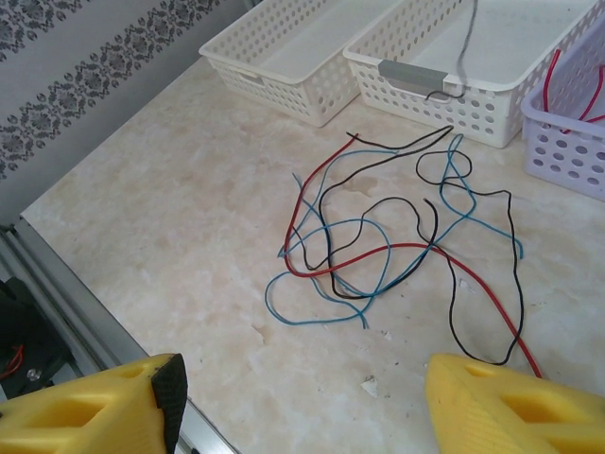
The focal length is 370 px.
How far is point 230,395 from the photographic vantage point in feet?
1.06

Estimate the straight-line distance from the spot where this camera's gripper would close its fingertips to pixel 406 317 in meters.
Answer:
0.24

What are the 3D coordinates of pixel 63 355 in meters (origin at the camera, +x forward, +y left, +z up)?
(0.402, 0.261, -0.135)

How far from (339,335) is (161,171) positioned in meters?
0.39

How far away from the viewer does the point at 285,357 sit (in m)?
0.33

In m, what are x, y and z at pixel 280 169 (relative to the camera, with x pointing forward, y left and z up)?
(0.476, 0.029, 0.078)

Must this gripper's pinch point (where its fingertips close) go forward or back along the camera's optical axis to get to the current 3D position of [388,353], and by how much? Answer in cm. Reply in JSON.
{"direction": "forward", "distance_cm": 20.8}

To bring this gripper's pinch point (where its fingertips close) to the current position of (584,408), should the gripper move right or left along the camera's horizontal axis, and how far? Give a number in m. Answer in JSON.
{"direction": "right", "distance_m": 0.048}

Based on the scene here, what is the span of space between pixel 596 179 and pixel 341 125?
28.4 cm

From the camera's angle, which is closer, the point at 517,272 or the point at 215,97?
the point at 517,272

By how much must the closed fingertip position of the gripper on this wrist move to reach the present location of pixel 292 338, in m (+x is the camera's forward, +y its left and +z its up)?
(0.242, 0.010, -0.061)

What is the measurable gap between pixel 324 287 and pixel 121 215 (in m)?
0.34

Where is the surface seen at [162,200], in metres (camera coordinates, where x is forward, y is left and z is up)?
(0.519, 0.197, 0.042)

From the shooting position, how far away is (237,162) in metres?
0.51

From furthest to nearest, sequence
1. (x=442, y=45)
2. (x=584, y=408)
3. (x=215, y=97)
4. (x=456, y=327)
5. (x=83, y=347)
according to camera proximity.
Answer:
(x=215, y=97), (x=442, y=45), (x=83, y=347), (x=456, y=327), (x=584, y=408)

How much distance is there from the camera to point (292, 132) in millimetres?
513

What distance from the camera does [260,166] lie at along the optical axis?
1.616ft

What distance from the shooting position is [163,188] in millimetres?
535

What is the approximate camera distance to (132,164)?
0.60 m

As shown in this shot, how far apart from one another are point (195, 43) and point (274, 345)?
2.419 feet

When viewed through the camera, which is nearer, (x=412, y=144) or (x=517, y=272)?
(x=517, y=272)

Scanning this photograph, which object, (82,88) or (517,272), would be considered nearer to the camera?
(517,272)

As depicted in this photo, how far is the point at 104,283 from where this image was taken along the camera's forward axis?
45.7 centimetres

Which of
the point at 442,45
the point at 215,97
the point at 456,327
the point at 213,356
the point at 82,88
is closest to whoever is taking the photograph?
the point at 456,327

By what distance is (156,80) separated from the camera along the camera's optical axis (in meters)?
0.78

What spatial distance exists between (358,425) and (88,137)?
72.0cm

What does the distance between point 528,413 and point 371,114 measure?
0.45m
